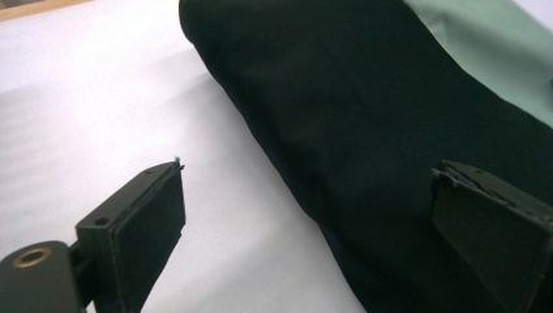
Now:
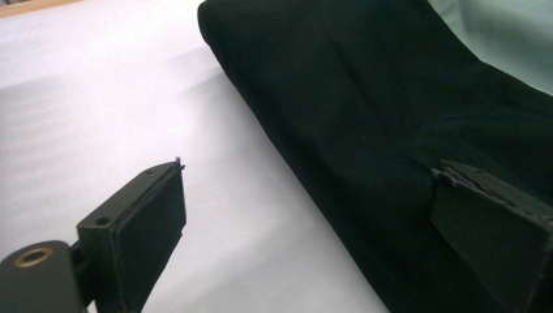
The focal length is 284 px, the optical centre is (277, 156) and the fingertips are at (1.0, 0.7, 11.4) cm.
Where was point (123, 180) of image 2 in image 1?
[105, 189]
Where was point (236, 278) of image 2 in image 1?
[229, 284]
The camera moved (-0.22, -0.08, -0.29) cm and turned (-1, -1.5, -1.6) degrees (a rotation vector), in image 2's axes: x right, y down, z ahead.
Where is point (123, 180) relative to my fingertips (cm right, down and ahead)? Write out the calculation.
Match in image 1: (105, 189)
Lens distortion: small
Without the rotation = (105, 189) rotated by (1, 1.5, 1.6) degrees = (115, 179)
Shift in x = 115 - 123 = -8 px, too small to triangulate
Estimated depth: about 16.0 cm
Right of the camera = (x - centre x) * depth / focal length = (123 - 277) * 16.0 / 284 = -8.7 cm
Down from the camera = (y - centre y) * depth / focal length = (180 - 156) * 16.0 / 284 = 1.4 cm
Offset = (right, down, depth) - fingertips = (-8.7, 1.4, 16.0) - (1.0, 0.7, 11.4) = (-9.7, 0.7, 4.6) cm
Between the fingers? no
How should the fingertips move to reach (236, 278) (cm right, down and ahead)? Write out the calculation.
Match in image 1: (229, 284)
Lens distortion: small
Without the rotation = (229, 284) rotated by (1, 1.5, 1.6) degrees = (234, 276)
Shift in x = 234 - 236 = -2 px, too small to triangulate
Estimated depth: about 12.6 cm
Right of the camera = (x - centre x) * depth / focal length = (236 - 277) * 12.6 / 284 = -1.8 cm
Down from the camera = (y - centre y) * depth / focal length = (278 - 156) * 12.6 / 284 = 5.4 cm
Offset = (right, down, depth) - fingertips = (-1.8, 5.4, 12.6) - (1.0, 0.7, 11.4) = (-2.8, 4.7, 1.2) cm
Between the fingers? no
